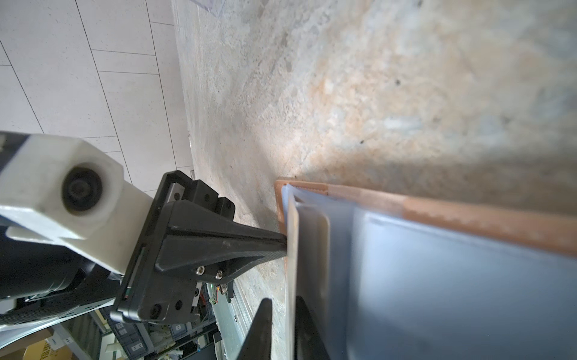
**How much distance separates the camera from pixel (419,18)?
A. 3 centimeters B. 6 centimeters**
B.

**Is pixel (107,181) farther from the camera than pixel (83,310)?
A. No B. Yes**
A.

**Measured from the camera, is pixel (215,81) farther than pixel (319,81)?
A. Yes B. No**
A.

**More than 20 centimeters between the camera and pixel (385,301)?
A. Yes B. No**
B.

